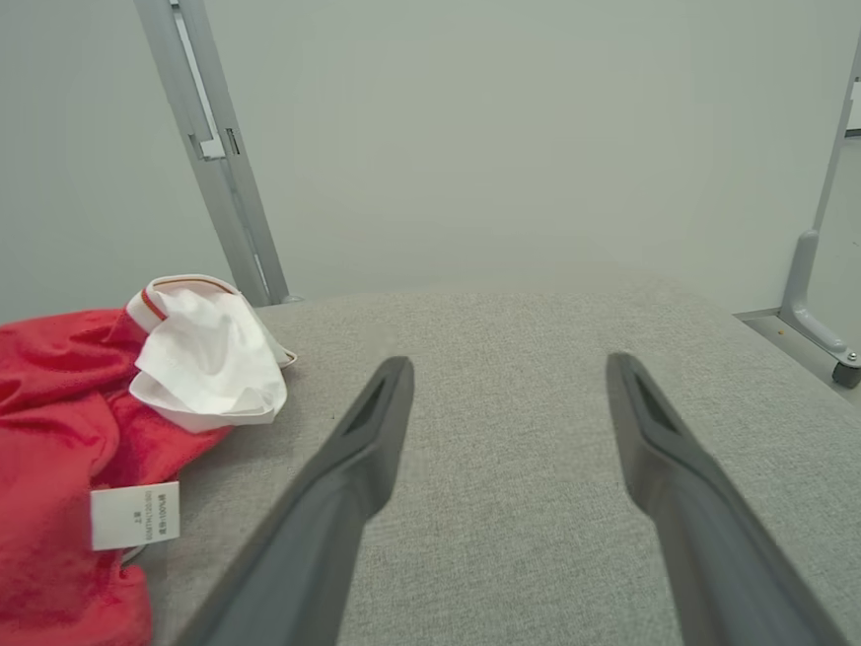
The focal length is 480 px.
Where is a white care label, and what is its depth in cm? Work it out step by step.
Position in the image: (134, 513)
Endpoints: (131, 486), (138, 545)
Size in the image = √((138 - 131)² + (545 - 486)²) = 59 px
Actual size ≈ 2.6 cm
Depth = focal length × actual size / size in the image = 480 × 2.6 / 59 = 21.2 cm
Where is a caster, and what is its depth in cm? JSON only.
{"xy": [849, 375], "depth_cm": 89.6}
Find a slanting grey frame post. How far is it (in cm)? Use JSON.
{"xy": [222, 173], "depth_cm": 69.5}
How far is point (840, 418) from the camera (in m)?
0.310
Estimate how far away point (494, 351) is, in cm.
37.0
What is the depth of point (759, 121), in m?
0.801
